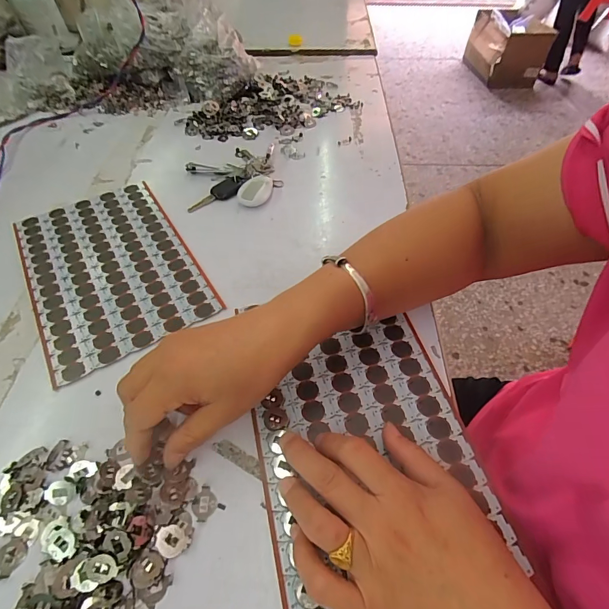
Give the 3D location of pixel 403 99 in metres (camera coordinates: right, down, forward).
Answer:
(0.598, -1.235, 2.252)

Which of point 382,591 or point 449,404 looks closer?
point 382,591

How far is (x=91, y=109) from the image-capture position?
62.5 centimetres

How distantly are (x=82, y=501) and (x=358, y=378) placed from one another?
0.220 m

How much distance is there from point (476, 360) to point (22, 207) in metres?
1.190

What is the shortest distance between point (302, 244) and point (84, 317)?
0.757ft

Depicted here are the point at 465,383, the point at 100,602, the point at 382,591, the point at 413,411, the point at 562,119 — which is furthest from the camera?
the point at 562,119

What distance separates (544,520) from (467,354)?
1032 mm

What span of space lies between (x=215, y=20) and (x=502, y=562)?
0.853 metres

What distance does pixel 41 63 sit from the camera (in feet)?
2.109

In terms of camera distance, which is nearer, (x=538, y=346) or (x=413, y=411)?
(x=413, y=411)

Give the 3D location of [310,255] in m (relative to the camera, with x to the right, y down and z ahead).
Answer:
(0.006, -0.053, 0.406)

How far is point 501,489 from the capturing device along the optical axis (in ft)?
0.964

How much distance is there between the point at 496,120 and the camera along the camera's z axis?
2.059 meters

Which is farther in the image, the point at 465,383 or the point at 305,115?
the point at 305,115

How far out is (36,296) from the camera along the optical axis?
1.222 ft

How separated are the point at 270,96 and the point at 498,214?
1.585 ft

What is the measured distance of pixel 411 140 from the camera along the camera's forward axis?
2.024 meters

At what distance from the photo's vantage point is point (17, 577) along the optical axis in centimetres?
23.2

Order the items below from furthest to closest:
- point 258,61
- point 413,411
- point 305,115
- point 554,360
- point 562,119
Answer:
point 562,119, point 554,360, point 258,61, point 305,115, point 413,411

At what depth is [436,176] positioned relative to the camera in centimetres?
180.4

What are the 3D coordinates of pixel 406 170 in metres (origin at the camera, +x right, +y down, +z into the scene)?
(0.495, -0.648, 1.813)

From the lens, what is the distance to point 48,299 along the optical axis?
1.212 ft
